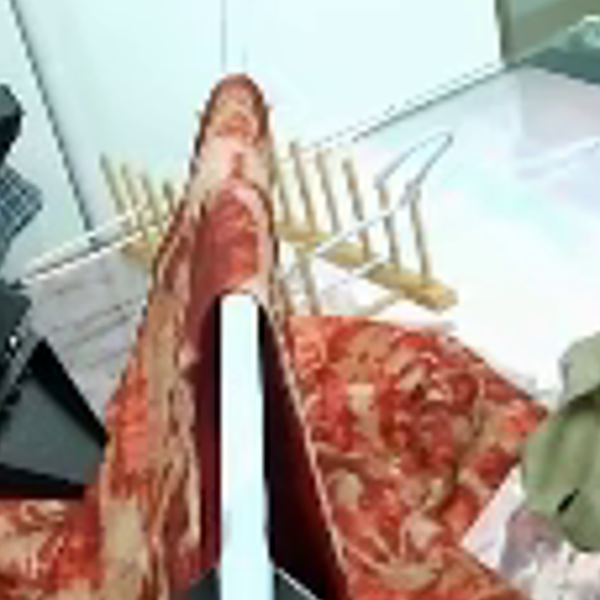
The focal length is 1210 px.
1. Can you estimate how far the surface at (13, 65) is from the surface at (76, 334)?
Around 0.577m.
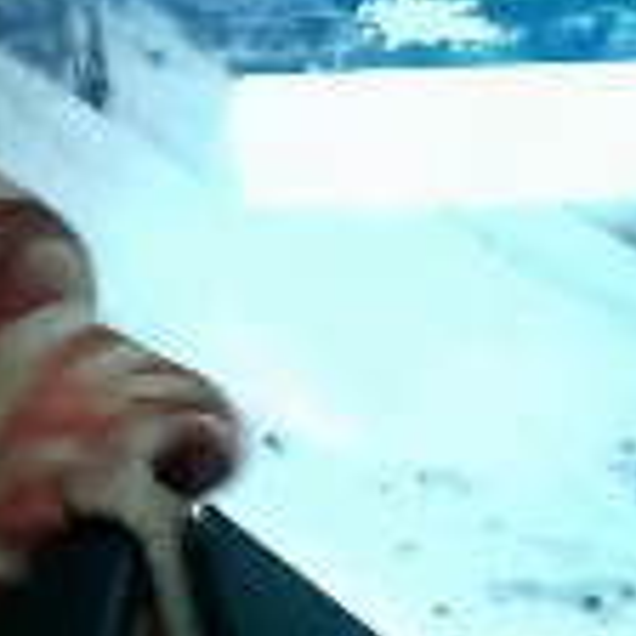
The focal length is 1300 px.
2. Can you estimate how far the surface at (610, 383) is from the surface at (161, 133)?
Around 0.172m.
